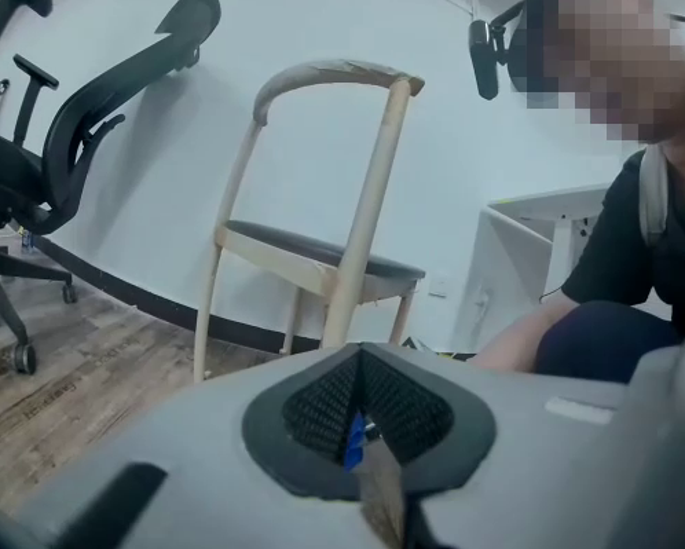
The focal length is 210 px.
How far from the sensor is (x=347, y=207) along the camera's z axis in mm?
699

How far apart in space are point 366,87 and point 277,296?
0.884 meters

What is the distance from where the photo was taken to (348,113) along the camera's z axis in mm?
641

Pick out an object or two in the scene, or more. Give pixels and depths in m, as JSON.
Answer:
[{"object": "whole chair", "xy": [321, 259], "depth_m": 0.260}]

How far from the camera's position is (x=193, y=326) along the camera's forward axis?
0.668 meters

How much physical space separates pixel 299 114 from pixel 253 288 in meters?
0.645

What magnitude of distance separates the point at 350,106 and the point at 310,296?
73.0 cm

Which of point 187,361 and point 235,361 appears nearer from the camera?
point 187,361

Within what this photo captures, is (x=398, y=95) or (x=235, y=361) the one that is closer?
(x=398, y=95)

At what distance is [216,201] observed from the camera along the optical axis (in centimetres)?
62.9

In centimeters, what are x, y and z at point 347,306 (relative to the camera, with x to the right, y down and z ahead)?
(0.5, 3.7, 23.9)

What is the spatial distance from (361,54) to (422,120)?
409 mm

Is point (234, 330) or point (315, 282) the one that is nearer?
point (315, 282)

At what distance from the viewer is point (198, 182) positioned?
607mm

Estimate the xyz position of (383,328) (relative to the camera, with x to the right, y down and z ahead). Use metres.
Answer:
(0.153, 0.208, 0.785)

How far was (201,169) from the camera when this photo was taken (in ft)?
1.972

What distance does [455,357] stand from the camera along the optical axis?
86.2cm

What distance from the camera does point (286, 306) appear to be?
71.9 centimetres
